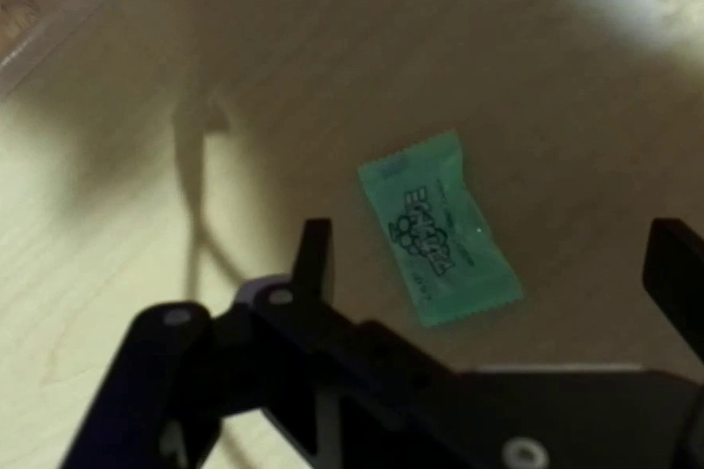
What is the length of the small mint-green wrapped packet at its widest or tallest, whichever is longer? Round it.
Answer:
~2 inches
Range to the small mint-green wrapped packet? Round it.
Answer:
~8 inches
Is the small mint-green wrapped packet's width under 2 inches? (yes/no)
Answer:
yes
